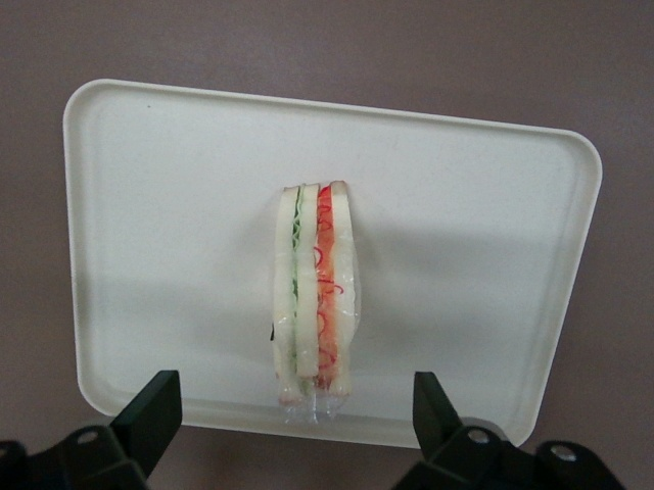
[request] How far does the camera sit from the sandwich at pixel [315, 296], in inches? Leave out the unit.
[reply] 9.5
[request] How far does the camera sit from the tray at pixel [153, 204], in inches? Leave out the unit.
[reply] 11.7
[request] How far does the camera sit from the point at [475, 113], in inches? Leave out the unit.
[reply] 11.0
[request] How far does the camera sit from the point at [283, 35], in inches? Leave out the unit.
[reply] 10.6
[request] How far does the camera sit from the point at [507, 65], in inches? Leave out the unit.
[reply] 10.7
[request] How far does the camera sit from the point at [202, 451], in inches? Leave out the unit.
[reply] 13.8
